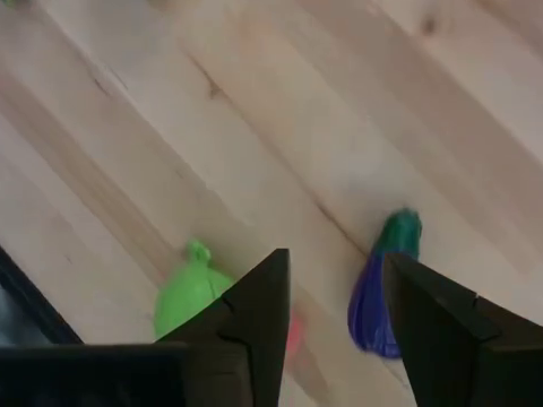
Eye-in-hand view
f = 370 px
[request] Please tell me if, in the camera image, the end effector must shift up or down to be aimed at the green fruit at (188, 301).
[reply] Down
